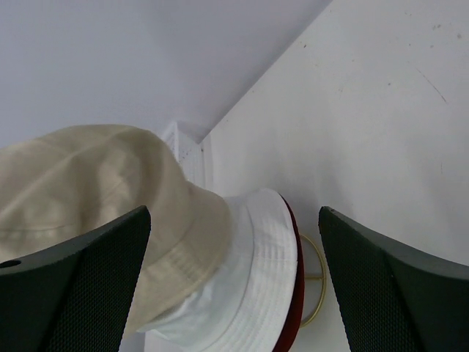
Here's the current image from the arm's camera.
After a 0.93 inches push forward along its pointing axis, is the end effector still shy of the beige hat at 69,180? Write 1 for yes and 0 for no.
1

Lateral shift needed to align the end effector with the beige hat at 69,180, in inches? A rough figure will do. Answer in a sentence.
I need to move sideways to line up with the beige hat at 69,180, and the move is 5 inches to the left.

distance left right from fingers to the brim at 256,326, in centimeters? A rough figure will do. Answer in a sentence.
Relative to the jaws, the side-to-side position of the brim at 256,326 is 2 centimeters to the right.

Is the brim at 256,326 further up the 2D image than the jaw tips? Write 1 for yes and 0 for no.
0.

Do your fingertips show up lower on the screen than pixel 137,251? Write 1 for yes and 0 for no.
0.

